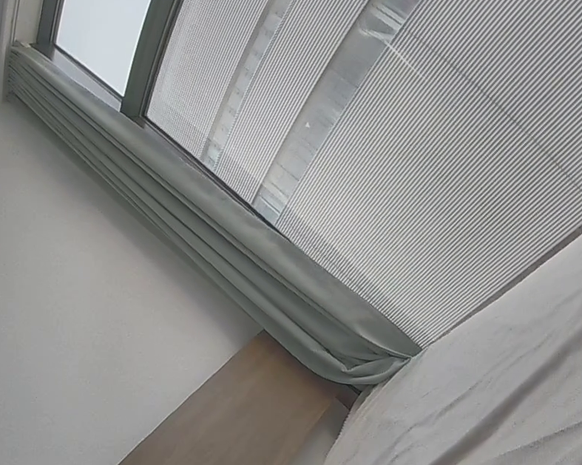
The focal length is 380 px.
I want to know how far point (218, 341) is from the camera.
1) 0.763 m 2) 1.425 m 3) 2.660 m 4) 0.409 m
2

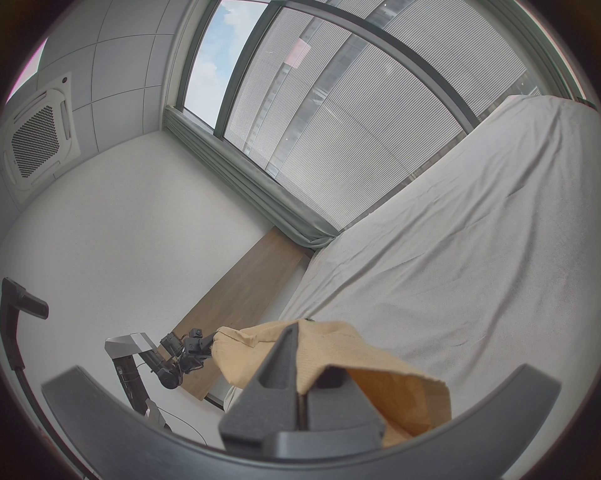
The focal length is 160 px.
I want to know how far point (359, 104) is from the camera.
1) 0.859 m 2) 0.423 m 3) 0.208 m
1

